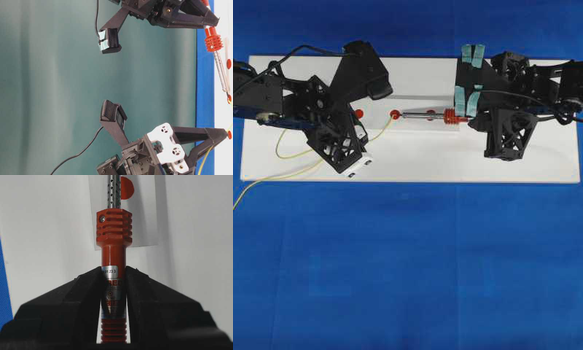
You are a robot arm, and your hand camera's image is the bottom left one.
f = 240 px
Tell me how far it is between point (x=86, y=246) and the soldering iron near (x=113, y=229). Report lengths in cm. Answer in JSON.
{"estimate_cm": 6.9}
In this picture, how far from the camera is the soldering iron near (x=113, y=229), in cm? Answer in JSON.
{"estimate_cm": 14.9}
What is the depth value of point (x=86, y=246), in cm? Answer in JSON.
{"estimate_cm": 21.3}
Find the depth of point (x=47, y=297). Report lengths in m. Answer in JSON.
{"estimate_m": 0.089}
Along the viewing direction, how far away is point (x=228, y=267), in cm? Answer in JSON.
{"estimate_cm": 21.5}
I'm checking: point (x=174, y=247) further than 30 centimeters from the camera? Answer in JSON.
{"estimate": false}
